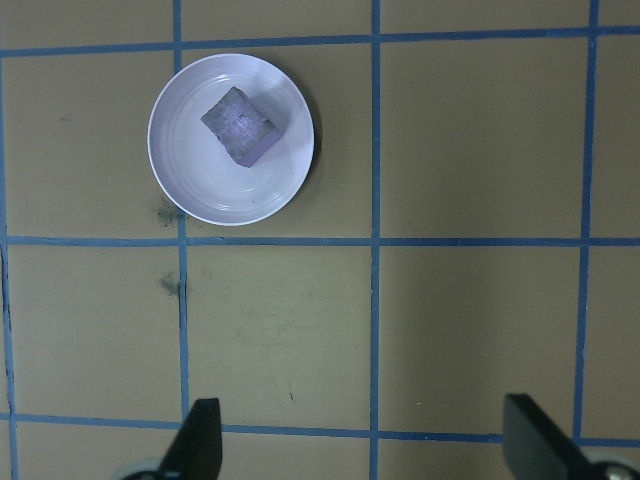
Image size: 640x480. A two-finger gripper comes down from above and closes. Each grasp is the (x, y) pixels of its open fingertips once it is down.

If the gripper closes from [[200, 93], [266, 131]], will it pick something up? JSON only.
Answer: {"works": false, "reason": "finger_hits_object"}

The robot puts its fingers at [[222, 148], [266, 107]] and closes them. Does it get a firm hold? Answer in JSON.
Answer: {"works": true}

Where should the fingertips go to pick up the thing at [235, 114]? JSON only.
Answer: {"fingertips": [[221, 152], [268, 105]]}

